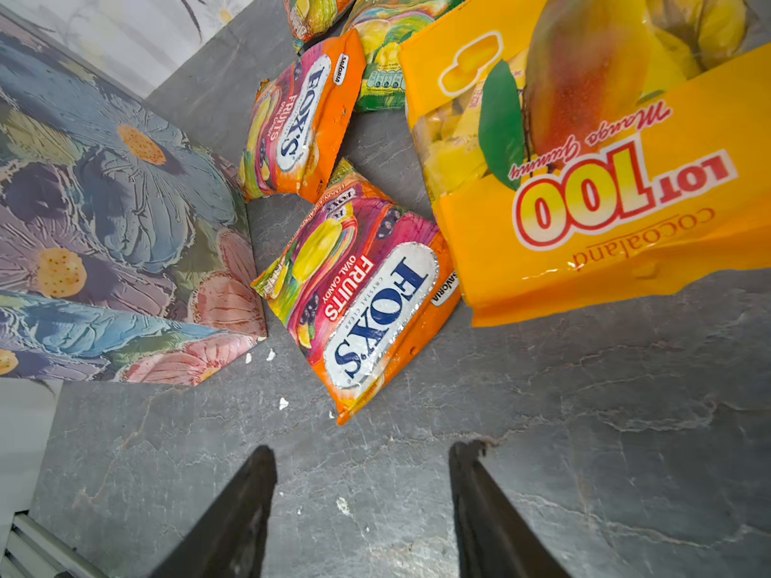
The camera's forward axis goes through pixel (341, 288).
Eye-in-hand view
- How far is the yellow mango pack from the fingertips along the camera's axes (x right, y down, z forward)? Express x, y, z in millimetres as the signed offset from the fingertips to it.
= (101, -109, 36)
- Could you estimate how far the orange chip packet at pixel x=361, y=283 is from the gripper's fingertips in each direction? Please give signed x, y, z in millimetres, where the axes are x right, y down, z forward.
= (4, -49, 111)
